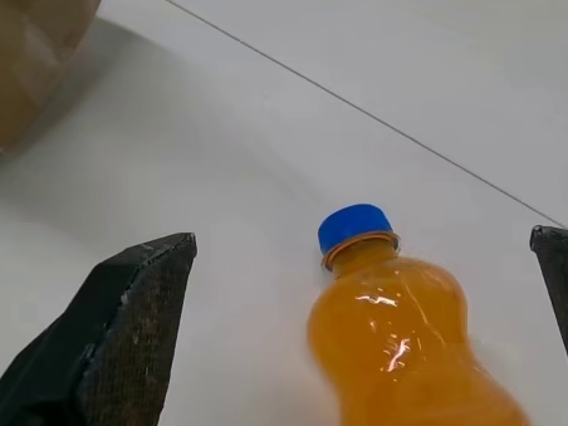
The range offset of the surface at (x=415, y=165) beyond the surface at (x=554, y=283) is 0.17 meters.
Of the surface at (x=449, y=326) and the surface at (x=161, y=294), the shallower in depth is the surface at (x=161, y=294).
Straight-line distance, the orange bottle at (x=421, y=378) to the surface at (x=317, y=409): 0.04 meters.
